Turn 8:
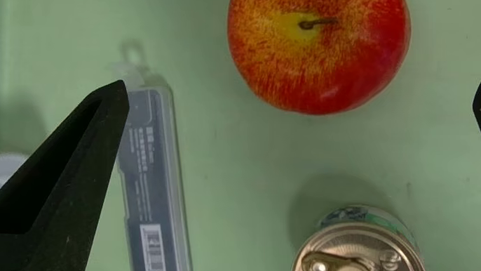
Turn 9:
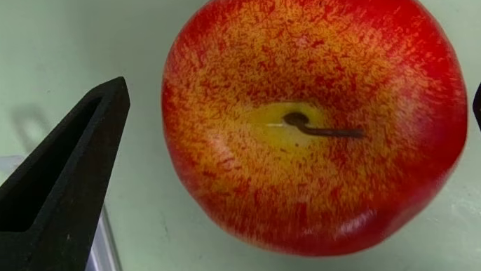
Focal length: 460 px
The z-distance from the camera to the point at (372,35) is 9.4 centimeters.
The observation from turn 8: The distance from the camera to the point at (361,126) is 24.2 centimeters.
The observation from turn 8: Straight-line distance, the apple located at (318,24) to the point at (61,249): 12.9 centimeters.
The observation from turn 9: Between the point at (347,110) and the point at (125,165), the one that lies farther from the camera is the point at (125,165).
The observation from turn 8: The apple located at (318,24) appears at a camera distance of 17.6 centimeters.
